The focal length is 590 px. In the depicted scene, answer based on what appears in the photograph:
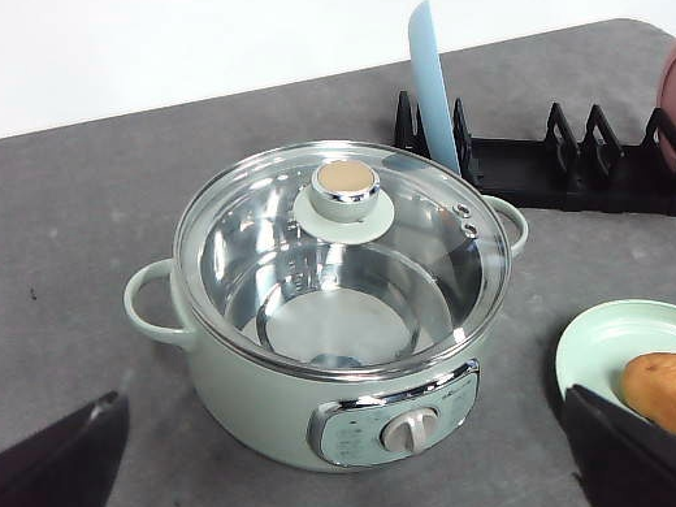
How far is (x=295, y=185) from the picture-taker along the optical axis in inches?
19.77

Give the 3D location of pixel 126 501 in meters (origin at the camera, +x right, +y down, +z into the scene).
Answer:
(-0.153, 0.179, 0.432)

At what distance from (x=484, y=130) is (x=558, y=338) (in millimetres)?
365

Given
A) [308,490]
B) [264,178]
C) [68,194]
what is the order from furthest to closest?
[68,194] > [264,178] > [308,490]

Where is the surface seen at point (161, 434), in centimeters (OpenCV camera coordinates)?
(-13.9, 14.3, 47.0)

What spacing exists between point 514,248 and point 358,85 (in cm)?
51.5

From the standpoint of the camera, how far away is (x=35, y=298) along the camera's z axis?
57.2cm

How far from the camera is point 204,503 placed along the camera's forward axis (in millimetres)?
431

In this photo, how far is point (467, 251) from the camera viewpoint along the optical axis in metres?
0.45

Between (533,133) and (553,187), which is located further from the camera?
(533,133)

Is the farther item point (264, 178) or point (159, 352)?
point (159, 352)

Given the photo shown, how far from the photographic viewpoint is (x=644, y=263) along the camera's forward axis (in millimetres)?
634

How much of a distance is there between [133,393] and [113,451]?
16.70 inches

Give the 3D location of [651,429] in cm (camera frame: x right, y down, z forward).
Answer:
(5.0, 2.8, 9.2)

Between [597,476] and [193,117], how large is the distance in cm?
78.0

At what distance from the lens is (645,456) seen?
0.09m

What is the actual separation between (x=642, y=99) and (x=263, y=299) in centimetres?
71.0

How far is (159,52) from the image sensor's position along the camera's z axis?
0.78 metres

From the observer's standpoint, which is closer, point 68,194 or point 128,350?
point 128,350

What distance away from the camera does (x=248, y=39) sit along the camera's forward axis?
82.2cm

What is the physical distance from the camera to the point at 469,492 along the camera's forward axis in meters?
0.44

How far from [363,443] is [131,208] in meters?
0.42

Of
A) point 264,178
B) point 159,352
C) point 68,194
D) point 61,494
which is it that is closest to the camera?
point 61,494
